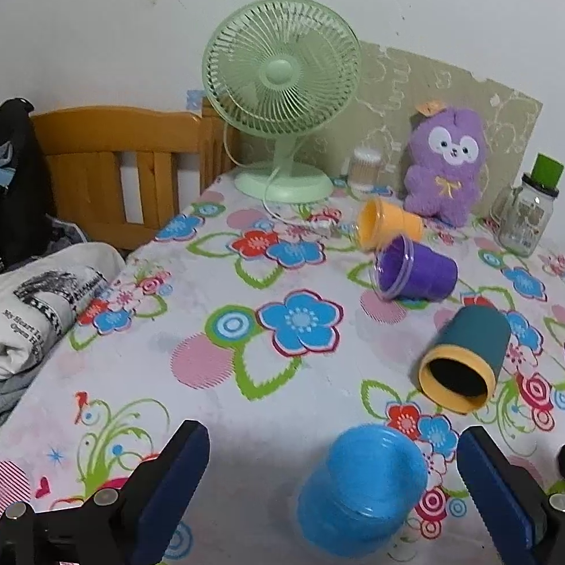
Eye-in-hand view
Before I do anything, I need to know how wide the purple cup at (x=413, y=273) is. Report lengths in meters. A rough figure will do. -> That'd be about 0.07 m.
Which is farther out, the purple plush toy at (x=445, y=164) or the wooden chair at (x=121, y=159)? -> It would be the wooden chair.
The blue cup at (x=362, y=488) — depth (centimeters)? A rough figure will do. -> 15 cm.
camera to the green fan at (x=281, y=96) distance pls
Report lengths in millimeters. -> Looks like 388 mm.
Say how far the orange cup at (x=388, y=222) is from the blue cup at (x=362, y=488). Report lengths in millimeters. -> Looks like 341 mm.
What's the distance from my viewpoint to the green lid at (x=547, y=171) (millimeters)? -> I'd say 463 mm.
